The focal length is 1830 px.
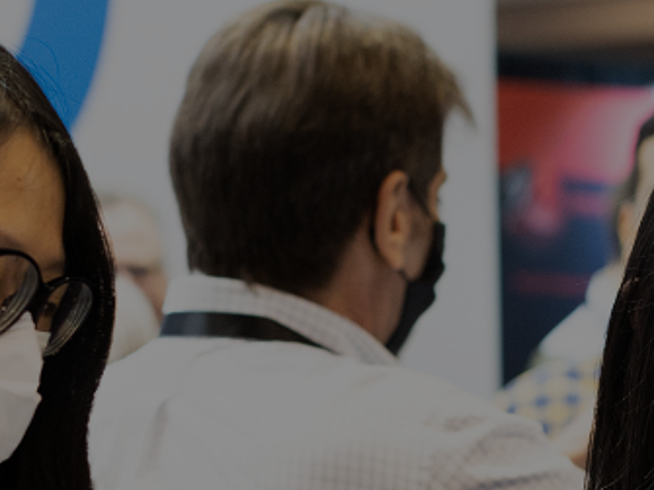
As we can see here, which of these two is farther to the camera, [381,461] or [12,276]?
[381,461]

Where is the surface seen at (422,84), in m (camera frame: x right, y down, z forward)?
(0.12, -0.20, 2.27)

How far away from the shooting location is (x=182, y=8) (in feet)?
8.60

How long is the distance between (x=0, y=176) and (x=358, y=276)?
29.0 inches

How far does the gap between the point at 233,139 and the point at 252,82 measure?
0.07 meters

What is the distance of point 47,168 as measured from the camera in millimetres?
1613

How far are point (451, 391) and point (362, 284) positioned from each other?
9.3 inches

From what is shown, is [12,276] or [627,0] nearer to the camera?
[12,276]

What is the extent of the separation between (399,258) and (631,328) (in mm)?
684

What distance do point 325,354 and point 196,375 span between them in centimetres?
15

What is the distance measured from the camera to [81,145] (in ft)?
8.31

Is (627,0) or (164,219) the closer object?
(164,219)

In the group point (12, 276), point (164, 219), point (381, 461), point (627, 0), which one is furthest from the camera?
point (627, 0)

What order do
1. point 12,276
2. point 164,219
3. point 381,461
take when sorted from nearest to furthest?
point 12,276, point 381,461, point 164,219

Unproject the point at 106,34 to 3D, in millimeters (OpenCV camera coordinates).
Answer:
(-293, -285, 2560)

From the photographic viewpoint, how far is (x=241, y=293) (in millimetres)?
2192

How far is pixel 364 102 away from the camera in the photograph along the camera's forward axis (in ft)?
7.25

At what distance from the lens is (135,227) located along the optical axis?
2923 millimetres

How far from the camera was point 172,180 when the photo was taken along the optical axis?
2.31 metres

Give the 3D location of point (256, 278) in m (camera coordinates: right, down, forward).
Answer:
(-0.08, 0.04, 2.20)

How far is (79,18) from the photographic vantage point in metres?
2.53

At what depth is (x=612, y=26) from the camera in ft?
34.8

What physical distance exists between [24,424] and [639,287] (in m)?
0.54
